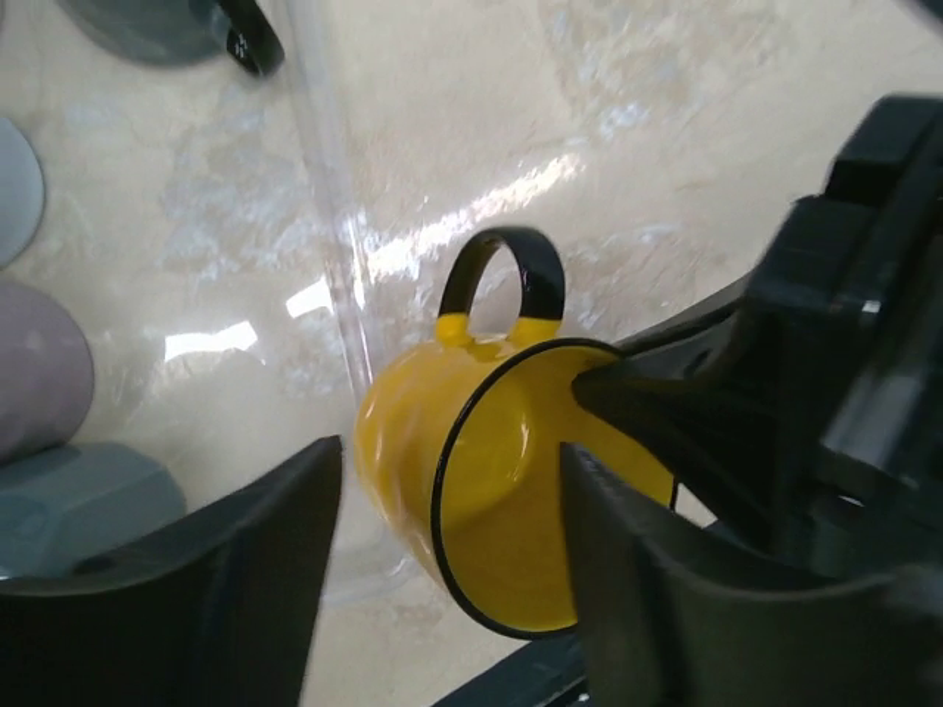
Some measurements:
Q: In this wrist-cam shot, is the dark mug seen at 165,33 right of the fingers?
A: No.
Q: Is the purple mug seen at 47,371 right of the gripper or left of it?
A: left
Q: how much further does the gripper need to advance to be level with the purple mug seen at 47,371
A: 7.6 centimetres along the approach axis.
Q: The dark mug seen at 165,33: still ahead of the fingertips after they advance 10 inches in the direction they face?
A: No.
